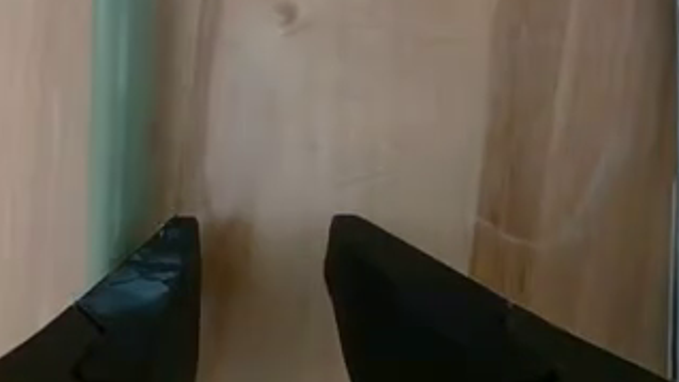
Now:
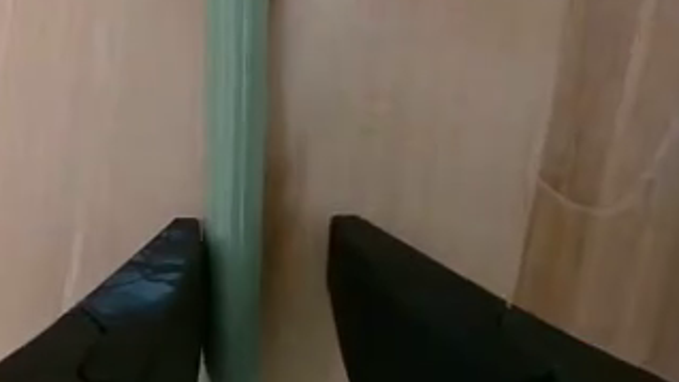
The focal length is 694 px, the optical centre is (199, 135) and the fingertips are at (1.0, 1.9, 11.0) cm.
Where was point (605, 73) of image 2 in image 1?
[534, 106]
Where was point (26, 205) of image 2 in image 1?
out of view
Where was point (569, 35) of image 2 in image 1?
[494, 73]
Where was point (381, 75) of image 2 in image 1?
[318, 119]
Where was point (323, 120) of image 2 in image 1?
[267, 164]
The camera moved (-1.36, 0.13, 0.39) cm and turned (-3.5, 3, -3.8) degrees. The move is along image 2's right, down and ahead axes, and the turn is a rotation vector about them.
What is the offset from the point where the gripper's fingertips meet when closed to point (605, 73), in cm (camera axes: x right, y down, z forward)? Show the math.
Same point in image 1: (534, 106)
Lens distortion: small
Corrected for the turn = (534, 106) rotated by (3.5, -3, 3.8) degrees = (494, 85)
Disparity in x = 494 − 605 = -111 px
Pixels from centre = 494 − 199 = 295 px
Depth = (focal length × move right − pixels from centre × move ahead) ÷ disparity = (694 × (-1.36) − 295 × 0.39) ÷ (-111) = (-943.84 − 115.05) ÷ (-111) = -1058.89 ÷ (-111) = 9.5 cm
Right of the camera = (x − centre x) × depth ÷ focal length = (605 − 199) × 9.5 ÷ 694 = 5.6 cm
Down from the camera = (y − centre y) × depth ÷ focal length = (73 − 135) × 9.5 ÷ 694 = -0.8 cm
From the fingertips = (right, down, depth) − fingertips = (5.6, -0.8, 9.5) − (1.0, 1.9, 11.0) = (4.6, -2.7, -1.5) cm
Would the fingertips close on that exact spot? no
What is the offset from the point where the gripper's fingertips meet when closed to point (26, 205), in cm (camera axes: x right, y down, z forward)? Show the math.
Same point in image 1: out of view, so can't triangulate
Estimated depth ≈ 11.2 cm
Right of the camera = (x − centre x) × depth ÷ focal length = (26 − 199) × 11.2 ÷ 694 = -2.8 cm
Down from the camera = (y − centre y) × depth ÷ focal length = (205 − 135) × 11.2 ÷ 694 = 1.1 cm
From the fingertips = (right, down, depth) − fingertips = (-2.8, 1.1, 11.2) − (1.0, 1.9, 11.0) = (-3.8, -0.8, 0.2) cm
Would the fingertips close on that exact spot? maybe
